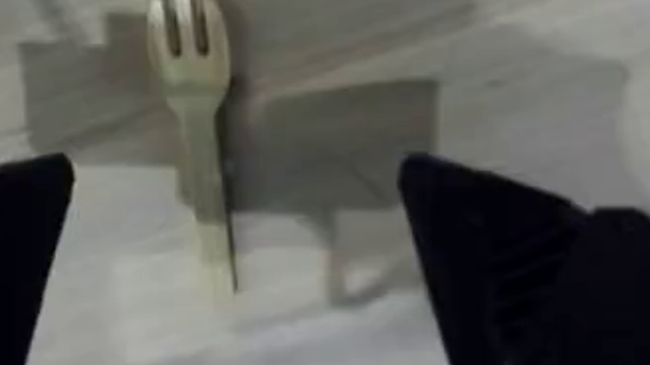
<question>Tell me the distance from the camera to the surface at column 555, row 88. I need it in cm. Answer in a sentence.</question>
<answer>The depth is 23.4 centimeters.</answer>
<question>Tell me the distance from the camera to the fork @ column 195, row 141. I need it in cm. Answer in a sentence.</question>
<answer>The depth is 23.3 centimeters.</answer>
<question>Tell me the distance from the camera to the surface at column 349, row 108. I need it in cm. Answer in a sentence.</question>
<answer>The depth is 23.4 centimeters.</answer>
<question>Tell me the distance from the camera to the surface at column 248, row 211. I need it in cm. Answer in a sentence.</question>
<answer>The depth is 25.2 centimeters.</answer>
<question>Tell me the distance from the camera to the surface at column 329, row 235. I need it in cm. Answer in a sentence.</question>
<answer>The depth is 25.8 centimeters.</answer>
